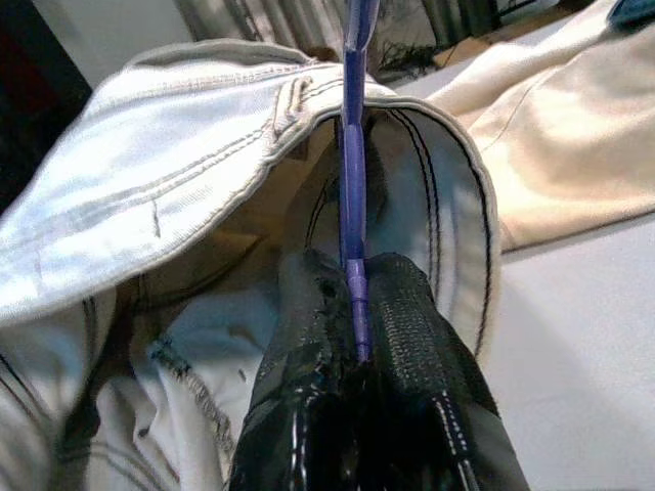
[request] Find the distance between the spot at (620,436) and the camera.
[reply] 14.0 cm
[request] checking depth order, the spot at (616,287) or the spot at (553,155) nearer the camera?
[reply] the spot at (616,287)
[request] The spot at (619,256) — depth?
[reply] 20.8 cm
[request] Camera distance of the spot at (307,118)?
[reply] 11.3 cm
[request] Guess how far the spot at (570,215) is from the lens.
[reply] 23.4 cm
